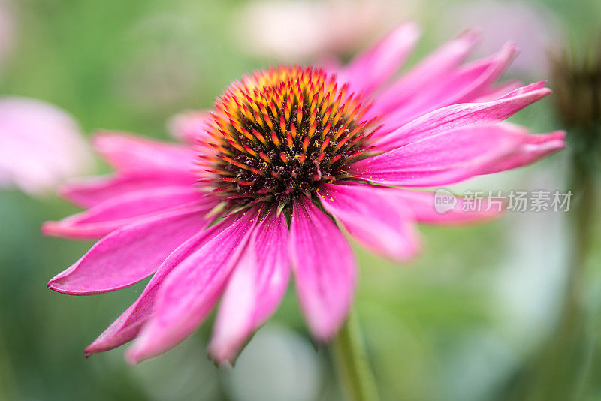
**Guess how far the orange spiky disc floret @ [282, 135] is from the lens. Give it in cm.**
17.0 cm

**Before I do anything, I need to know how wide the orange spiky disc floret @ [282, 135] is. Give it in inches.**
1.4 in

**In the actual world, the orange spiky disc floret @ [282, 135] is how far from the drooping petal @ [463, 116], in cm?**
3.7 cm

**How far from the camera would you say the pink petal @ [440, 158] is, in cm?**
14.4 cm

